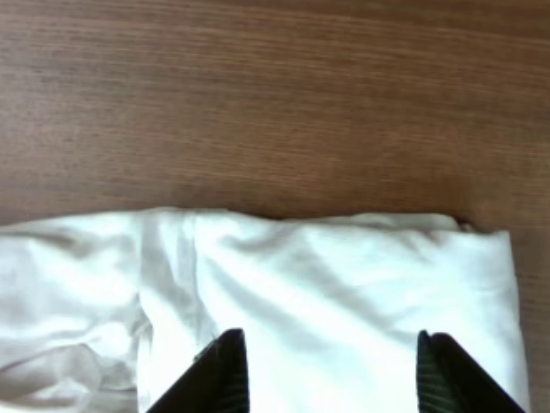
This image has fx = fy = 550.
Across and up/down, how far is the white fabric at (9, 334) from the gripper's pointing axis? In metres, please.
left: 0.175 metres, down: 0.129 metres
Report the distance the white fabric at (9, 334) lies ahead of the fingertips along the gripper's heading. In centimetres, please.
14.3 centimetres
